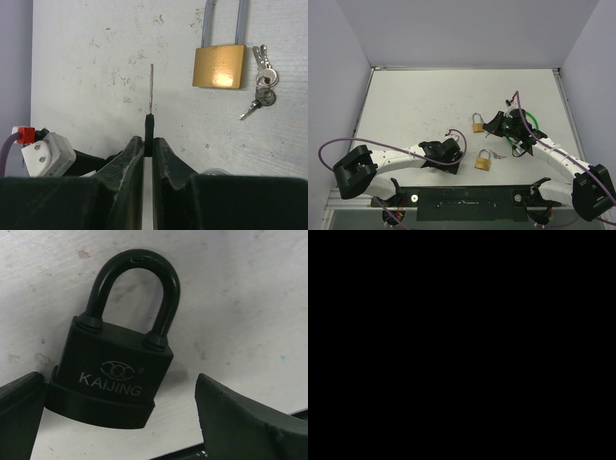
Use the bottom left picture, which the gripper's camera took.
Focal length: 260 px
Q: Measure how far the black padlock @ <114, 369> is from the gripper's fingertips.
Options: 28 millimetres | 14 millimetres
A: 28 millimetres
